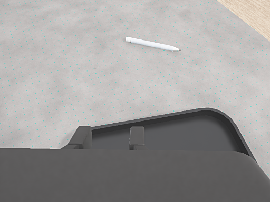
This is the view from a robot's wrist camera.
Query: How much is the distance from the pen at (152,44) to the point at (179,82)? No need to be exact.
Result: 9 centimetres
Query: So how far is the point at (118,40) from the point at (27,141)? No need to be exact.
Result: 23 centimetres
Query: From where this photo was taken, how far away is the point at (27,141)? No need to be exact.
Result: 29 centimetres
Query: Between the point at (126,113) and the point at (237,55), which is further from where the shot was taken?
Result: The point at (237,55)
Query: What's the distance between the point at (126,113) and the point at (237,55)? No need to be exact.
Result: 23 centimetres
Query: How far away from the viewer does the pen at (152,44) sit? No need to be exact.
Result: 40 centimetres
